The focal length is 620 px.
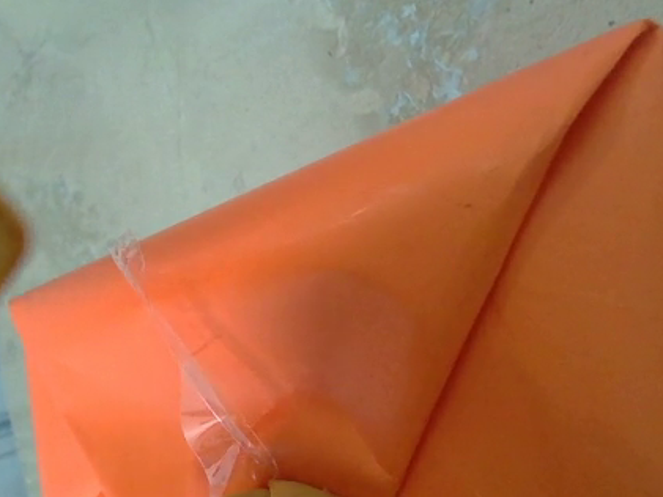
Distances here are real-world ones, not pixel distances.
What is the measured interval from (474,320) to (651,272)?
20 mm

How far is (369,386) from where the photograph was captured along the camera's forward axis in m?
0.084

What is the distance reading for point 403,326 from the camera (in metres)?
0.080

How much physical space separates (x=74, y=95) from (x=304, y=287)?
1.265ft

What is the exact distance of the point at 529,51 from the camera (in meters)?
0.214

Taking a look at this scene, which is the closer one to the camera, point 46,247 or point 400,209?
point 400,209

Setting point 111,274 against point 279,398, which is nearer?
point 279,398

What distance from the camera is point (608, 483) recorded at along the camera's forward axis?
0.222 ft

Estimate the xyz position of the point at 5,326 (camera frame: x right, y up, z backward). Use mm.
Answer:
(-311, -74, -561)

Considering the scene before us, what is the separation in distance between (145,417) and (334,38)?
0.653 feet

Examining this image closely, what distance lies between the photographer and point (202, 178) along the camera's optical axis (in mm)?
334

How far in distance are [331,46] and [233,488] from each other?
0.210m

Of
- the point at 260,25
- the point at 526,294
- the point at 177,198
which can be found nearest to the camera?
the point at 526,294

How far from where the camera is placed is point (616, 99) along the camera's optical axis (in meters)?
0.066

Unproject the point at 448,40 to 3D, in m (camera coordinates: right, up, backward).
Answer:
(0.041, 0.074, -0.233)

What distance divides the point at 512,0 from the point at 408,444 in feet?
0.587

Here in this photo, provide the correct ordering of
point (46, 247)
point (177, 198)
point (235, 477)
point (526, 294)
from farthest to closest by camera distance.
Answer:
point (46, 247)
point (177, 198)
point (235, 477)
point (526, 294)

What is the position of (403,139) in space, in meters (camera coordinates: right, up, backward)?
(0.009, 0.014, -0.084)

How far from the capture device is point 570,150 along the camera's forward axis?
0.228 ft

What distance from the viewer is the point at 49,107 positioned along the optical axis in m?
0.442

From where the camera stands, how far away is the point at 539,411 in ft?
0.236

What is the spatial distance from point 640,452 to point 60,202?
0.450m

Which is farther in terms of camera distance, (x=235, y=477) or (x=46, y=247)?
(x=46, y=247)
